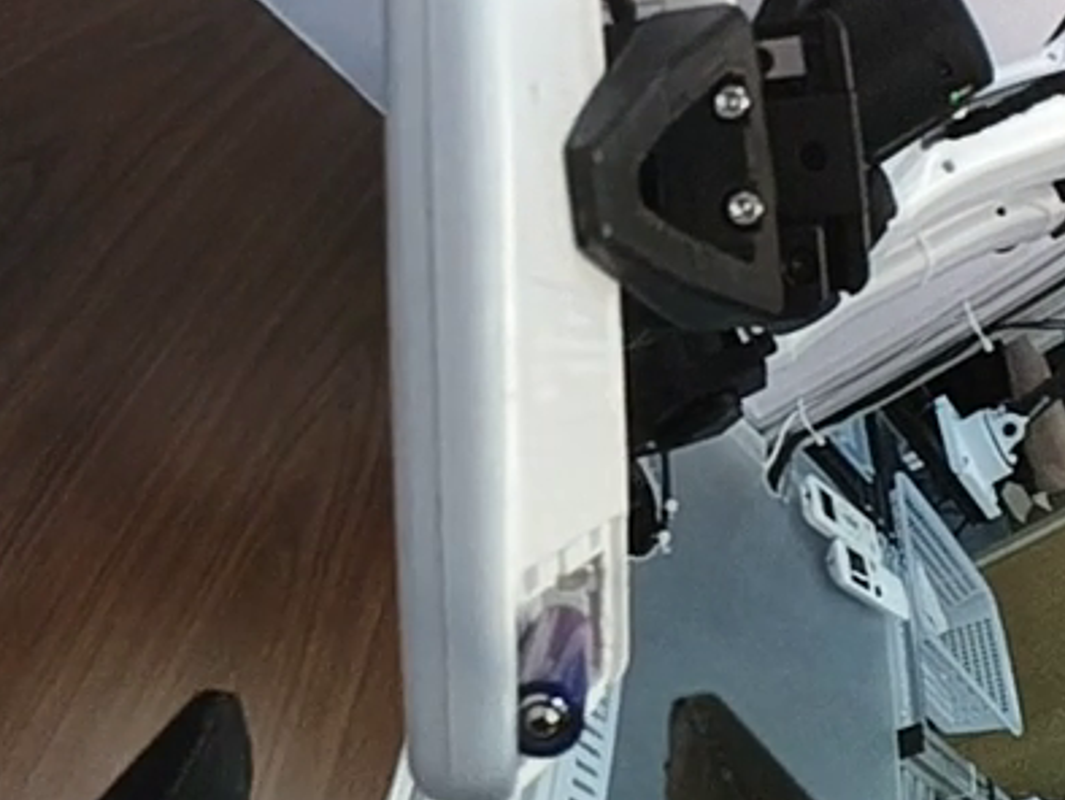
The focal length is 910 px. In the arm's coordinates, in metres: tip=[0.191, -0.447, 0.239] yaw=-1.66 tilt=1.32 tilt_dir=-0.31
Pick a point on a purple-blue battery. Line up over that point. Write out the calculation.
Purple-blue battery: at (560, 639)
Where the gripper would land: (441, 745)
Offset right in the image ≈ 0.014 m
Offset up in the image ≈ 0.015 m
Image right, in the arm's axes = (cos(yaw), sin(yaw)) = (cos(-1.66), sin(-1.66)) = (-0.089, -0.996)
Image up, in the arm's axes = (-sin(yaw), cos(yaw)) = (0.996, -0.089)
Move = offset right × image right + offset up × image up = 0.014 × (-0.089, -0.996) + 0.015 × (0.996, -0.089) = (0.014, -0.015) m
Goal = tip + move = (0.191, -0.447) + (0.014, -0.015) = (0.205, -0.462) m
Length of the move = √(0.014² + (-0.015)²) = 0.021 m
Lined up before moving (within 0.02 m)? 0.021 ≥ 0.02, so no
